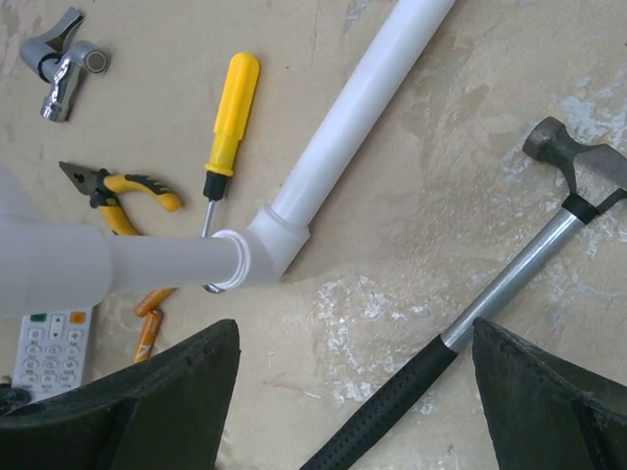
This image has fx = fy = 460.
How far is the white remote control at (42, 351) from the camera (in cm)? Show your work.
True size ≈ 5.0 cm
Edges: (18, 347), (85, 359)
Apparent size = sqrt((85 - 18)^2 + (359 - 347)^2) = 68 px
Distance from the camera = focal length * true size / apparent size = 460 * 5.0 / 68 = 33.8 cm
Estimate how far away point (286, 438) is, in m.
0.288
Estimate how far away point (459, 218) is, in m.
0.241
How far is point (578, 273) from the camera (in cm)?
21.5
